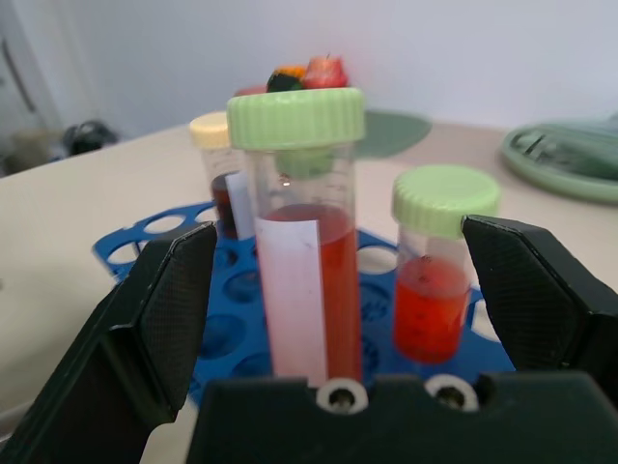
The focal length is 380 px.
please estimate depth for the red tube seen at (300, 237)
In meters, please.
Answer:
~0.098 meters.
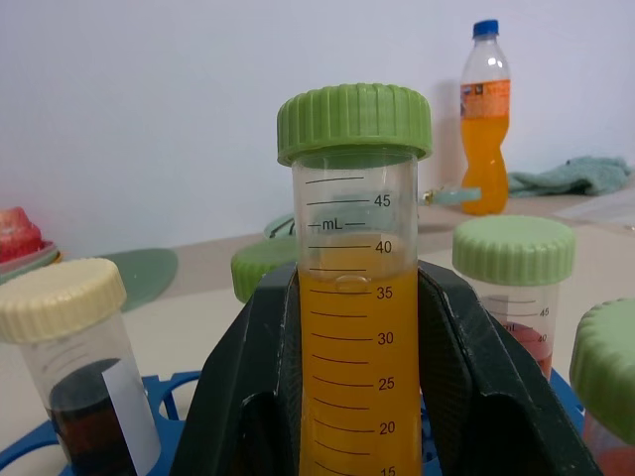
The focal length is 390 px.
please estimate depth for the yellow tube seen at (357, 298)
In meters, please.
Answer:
~0.086 meters.
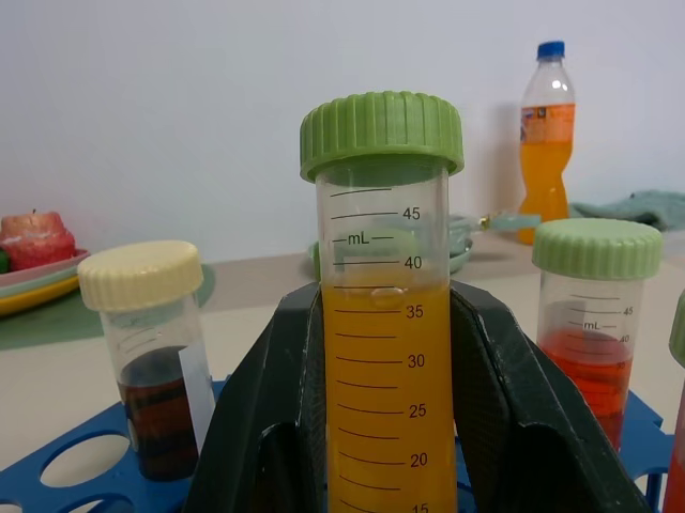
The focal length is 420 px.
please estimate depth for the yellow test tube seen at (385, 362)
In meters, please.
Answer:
~0.088 meters.
